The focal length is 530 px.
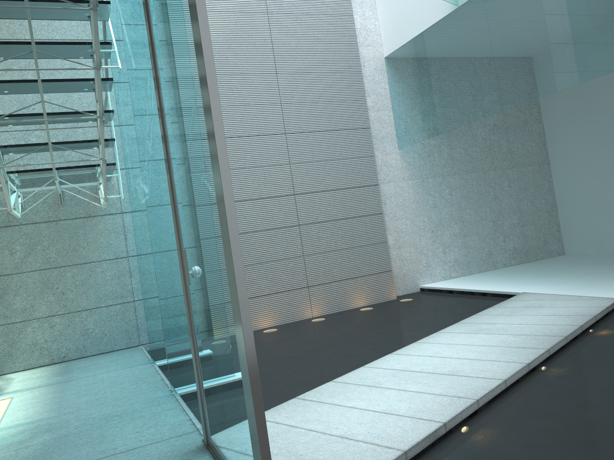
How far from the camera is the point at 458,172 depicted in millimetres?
6381

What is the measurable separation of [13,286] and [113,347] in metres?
0.97

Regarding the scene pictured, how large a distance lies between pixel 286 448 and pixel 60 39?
14.0 feet

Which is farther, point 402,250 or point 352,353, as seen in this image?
point 402,250

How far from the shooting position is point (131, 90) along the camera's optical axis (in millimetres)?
3056

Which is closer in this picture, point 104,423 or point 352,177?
point 104,423

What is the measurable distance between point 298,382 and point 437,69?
3.54 metres

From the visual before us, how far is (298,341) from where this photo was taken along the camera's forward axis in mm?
4261

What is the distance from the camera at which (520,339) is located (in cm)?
307

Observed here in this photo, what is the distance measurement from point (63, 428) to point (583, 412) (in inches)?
94.9

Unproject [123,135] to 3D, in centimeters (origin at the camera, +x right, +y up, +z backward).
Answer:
(-130, 54, -377)

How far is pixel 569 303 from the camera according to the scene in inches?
152

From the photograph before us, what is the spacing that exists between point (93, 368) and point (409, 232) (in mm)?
3556

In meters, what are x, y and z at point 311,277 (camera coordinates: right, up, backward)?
(0.04, -0.66, -5.31)

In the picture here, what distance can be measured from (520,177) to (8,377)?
595 cm

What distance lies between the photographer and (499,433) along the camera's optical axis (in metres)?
2.01

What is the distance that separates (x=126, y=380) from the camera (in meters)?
3.54

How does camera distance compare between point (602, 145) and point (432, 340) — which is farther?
point (602, 145)

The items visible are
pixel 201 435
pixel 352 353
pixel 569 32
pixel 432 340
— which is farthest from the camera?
pixel 569 32

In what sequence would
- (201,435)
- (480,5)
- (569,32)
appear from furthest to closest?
(480,5) → (569,32) → (201,435)

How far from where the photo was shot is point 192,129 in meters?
1.71

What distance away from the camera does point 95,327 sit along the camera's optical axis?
15.3 ft

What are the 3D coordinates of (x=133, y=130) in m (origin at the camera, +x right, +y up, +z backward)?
(-1.05, 0.49, -3.21)
